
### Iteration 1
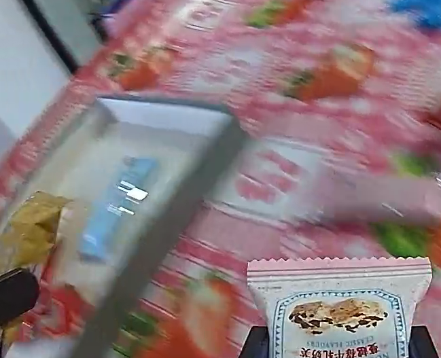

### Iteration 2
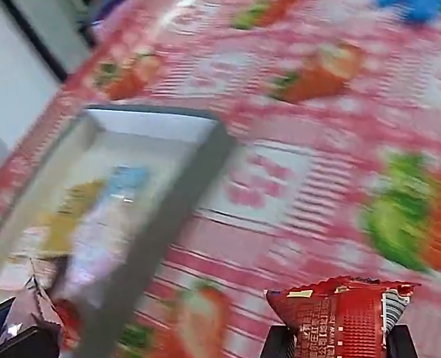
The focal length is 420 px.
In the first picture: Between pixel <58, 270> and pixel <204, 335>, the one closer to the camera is pixel <204, 335>.
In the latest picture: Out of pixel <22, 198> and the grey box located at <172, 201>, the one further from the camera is pixel <22, 198>.
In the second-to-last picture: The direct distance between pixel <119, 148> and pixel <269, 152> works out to 0.17 m.
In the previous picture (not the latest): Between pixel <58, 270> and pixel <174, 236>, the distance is 0.12 m.
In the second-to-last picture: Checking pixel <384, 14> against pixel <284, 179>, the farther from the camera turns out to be pixel <384, 14>.
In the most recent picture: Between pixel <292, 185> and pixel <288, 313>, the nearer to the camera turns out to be pixel <288, 313>.
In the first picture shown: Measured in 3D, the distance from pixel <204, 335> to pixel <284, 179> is 0.12 m.
